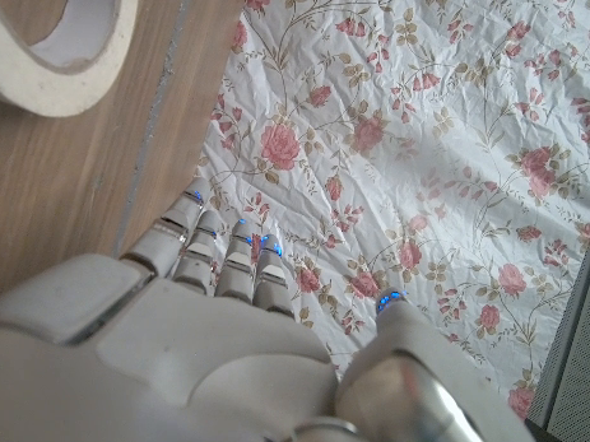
Question: Distance from camera: which is greater, point (588,330) or point (370,172)?
Answer: Point (588,330)

Question: How far would I have to move to get from point (588,330) to point (128,319) in a straight line? A rough figure will do. Say it as you would aloud.
Answer: One thousand six hundred sixty-nine millimetres

Question: What's the 3D distance point (407,289) to point (403,134)? A rough figure will do. Say it as you would aloud.
Answer: Two hundred eighty-six millimetres

Question: Can you tell me which is farther away, point (128,319) or point (407,289)?
Answer: Point (407,289)

Question: Point (577,311) vs point (498,87): how much deeper into the scene is the first? A rough figure will do. Say it as you would aloud.
Answer: Six hundred thirty-eight millimetres

Question: Is the camera more than 280 millimetres away from point (403,134)?
Answer: Yes

Question: Can you measure point (370,172) to point (498,87)? A rough figure will do. Say it as you would aloud.
Answer: Two hundred ninety-one millimetres

